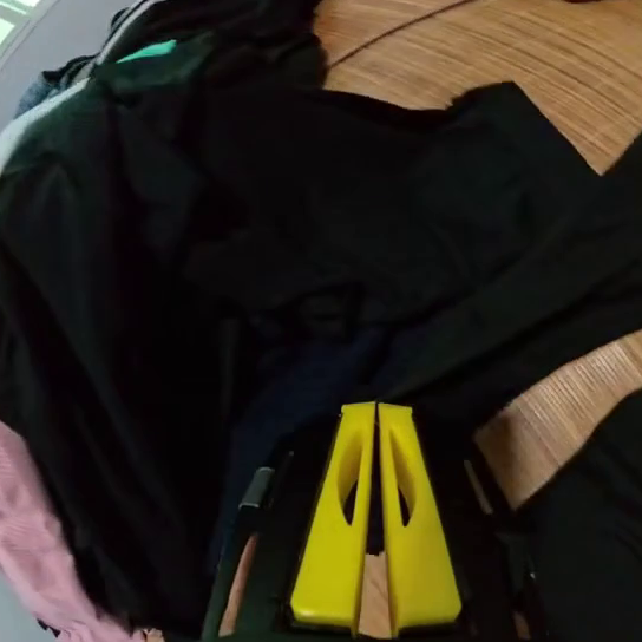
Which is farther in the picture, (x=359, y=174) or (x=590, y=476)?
(x=359, y=174)

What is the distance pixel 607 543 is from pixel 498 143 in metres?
0.495

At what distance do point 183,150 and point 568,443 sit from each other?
47.1 cm

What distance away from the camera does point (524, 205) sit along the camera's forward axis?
348 mm

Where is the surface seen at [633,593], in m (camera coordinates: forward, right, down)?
(0.157, 0.318, 0.254)

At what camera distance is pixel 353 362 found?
349mm

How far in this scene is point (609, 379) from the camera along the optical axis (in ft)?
0.864

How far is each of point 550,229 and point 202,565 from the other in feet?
1.865

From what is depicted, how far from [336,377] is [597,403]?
282 mm

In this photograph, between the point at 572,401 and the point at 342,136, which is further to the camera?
the point at 342,136

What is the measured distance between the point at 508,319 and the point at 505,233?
0.116m

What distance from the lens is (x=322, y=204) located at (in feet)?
1.152

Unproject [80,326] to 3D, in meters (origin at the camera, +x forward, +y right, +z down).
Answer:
(0.245, -0.198, -0.009)

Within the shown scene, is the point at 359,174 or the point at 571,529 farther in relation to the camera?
the point at 359,174

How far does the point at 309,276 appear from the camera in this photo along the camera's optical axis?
0.335 m

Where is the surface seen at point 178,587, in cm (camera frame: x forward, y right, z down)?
(29.9, -18.9, 29.9)

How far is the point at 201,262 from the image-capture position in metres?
0.307

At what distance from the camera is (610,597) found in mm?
169

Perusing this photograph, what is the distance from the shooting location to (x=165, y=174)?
0.280 metres

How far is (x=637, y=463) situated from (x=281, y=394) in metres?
0.380

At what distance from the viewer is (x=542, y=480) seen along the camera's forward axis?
264mm
